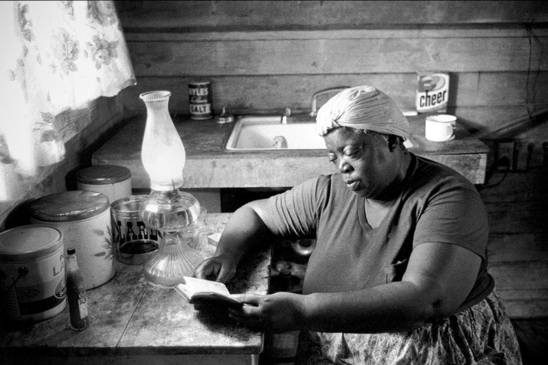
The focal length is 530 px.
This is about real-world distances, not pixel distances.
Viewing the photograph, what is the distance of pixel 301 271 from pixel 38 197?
4.15 feet

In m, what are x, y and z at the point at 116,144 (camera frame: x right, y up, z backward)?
(-0.65, 0.16, -2.19)

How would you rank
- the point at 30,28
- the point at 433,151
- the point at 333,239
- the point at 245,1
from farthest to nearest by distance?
the point at 245,1 → the point at 433,151 → the point at 333,239 → the point at 30,28

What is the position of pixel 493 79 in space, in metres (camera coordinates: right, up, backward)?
(1.05, 0.49, -2.55)

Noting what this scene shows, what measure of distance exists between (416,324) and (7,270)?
3.15 ft

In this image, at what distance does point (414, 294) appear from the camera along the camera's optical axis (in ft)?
3.97

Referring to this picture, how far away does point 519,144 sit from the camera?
257 cm

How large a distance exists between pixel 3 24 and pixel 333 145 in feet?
2.69

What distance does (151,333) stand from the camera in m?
1.25

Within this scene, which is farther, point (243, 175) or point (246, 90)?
point (246, 90)

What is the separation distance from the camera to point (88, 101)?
1788mm

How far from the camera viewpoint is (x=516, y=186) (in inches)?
103

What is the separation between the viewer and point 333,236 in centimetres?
151

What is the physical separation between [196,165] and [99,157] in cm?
37

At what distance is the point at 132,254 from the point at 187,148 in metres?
0.66

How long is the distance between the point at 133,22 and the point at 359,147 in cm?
154

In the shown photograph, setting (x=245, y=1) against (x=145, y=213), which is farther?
(x=245, y=1)

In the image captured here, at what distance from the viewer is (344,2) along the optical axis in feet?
7.96

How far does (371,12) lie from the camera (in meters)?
2.44

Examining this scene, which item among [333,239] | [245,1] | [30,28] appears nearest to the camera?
[30,28]

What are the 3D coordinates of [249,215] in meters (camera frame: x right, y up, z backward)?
(-0.08, -0.10, -1.66)

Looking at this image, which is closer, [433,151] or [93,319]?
[93,319]

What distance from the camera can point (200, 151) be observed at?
209cm
